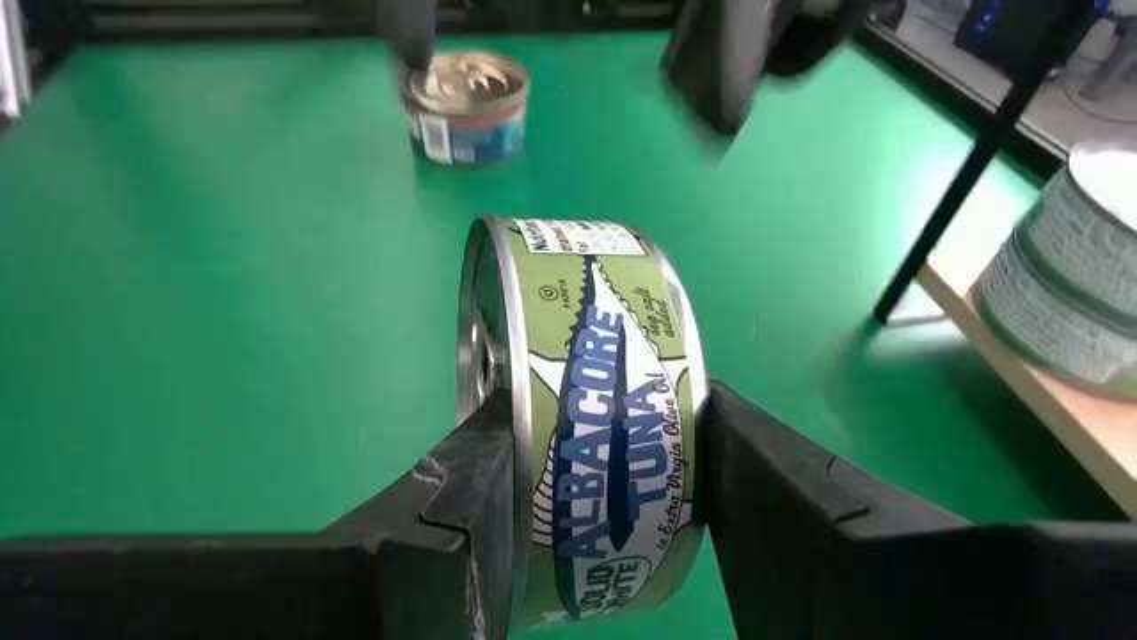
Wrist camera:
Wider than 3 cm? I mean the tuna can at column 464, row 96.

yes

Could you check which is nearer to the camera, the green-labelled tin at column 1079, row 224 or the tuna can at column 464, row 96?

the green-labelled tin

